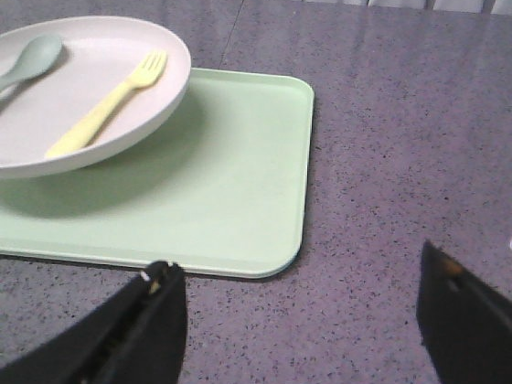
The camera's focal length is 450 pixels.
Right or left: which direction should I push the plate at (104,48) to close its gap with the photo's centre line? right
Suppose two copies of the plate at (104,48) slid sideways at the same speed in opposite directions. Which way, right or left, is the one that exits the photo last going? right
